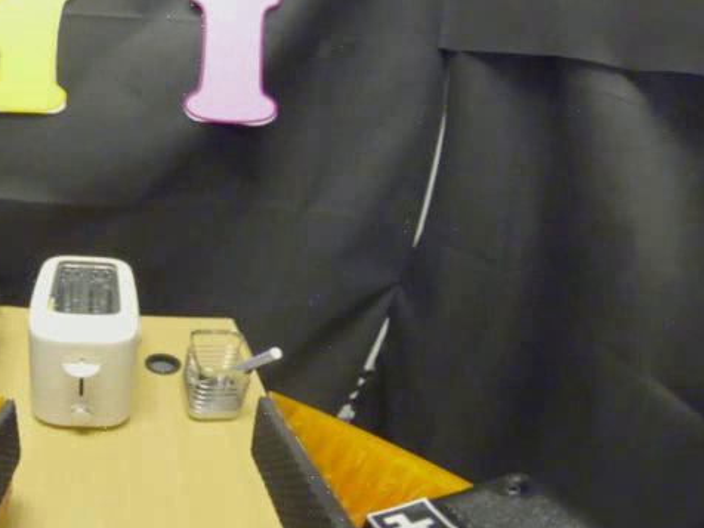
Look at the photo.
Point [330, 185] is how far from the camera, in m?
0.919 m
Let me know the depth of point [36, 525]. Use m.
0.316 m
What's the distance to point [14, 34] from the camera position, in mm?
556 mm
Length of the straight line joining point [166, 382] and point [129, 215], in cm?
35.5 cm
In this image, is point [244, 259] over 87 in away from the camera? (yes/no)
No
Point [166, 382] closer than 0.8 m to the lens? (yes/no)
Yes
